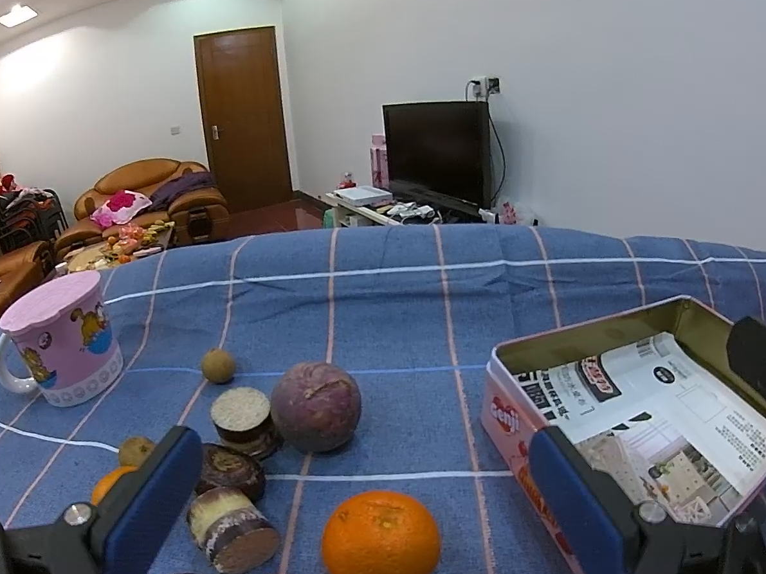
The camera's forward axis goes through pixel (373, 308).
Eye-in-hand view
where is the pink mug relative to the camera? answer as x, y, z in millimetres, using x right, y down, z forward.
(-222, 8, 224)
